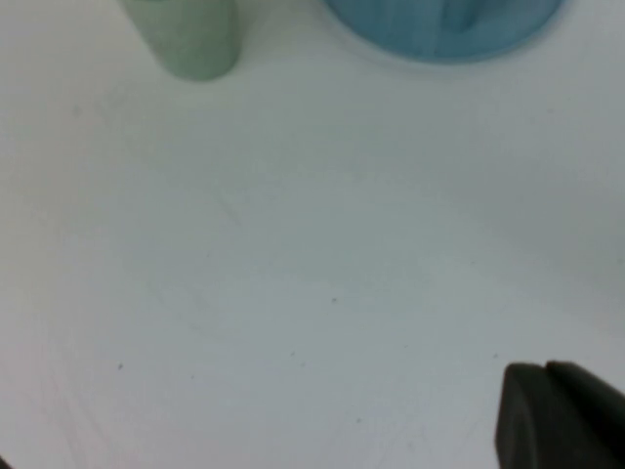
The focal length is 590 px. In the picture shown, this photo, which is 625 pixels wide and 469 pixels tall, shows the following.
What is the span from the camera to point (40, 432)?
328 mm

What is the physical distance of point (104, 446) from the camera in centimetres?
32.4

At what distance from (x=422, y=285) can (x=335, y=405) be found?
85 millimetres

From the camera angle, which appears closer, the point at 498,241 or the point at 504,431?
the point at 504,431

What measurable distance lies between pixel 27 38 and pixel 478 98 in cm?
31.7

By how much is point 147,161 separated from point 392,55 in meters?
0.181

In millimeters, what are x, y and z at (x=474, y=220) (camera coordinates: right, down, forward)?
(102, -13, 356)

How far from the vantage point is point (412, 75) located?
1.314 feet

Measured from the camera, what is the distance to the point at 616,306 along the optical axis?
0.331m

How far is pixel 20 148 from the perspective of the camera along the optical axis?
0.391 metres

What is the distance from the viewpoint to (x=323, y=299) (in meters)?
0.345

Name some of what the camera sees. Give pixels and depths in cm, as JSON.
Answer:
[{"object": "cup", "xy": [190, 39], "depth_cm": 36.8}]

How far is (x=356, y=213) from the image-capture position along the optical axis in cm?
36.3

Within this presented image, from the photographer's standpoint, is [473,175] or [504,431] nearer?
[504,431]

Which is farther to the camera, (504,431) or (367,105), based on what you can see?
(367,105)

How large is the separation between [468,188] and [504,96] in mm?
73

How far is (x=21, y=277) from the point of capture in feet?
1.178

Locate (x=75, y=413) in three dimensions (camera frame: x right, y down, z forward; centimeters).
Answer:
(-12.7, 9.6, 33.1)
